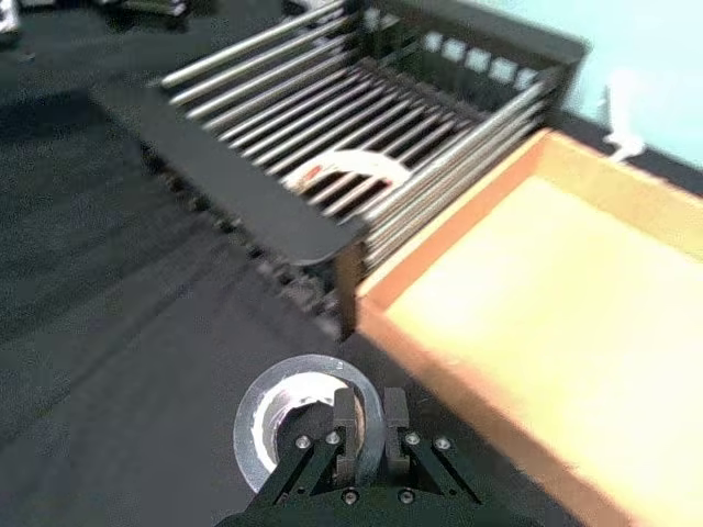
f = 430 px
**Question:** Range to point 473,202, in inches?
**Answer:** 11 in

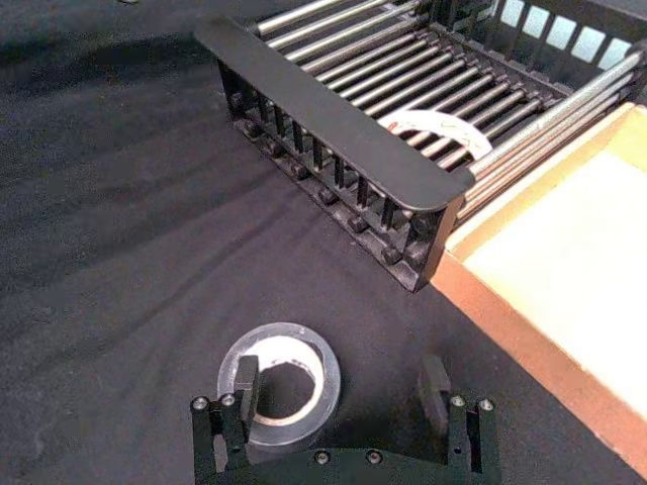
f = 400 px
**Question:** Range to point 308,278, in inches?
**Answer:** 10 in

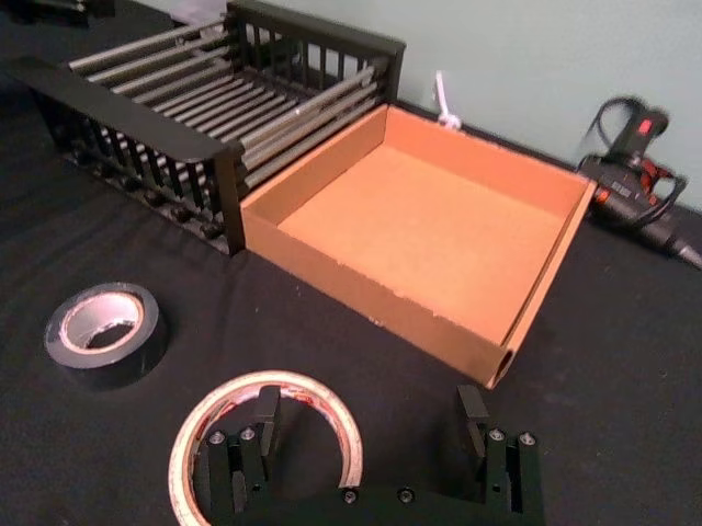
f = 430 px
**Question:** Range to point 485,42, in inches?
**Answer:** 17 in

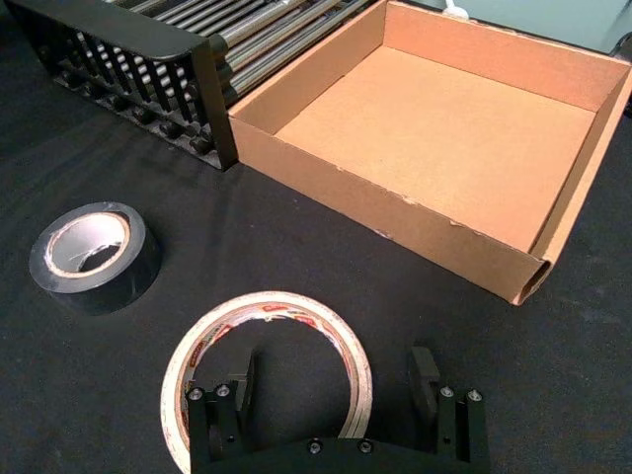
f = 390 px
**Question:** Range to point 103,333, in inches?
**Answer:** 8 in

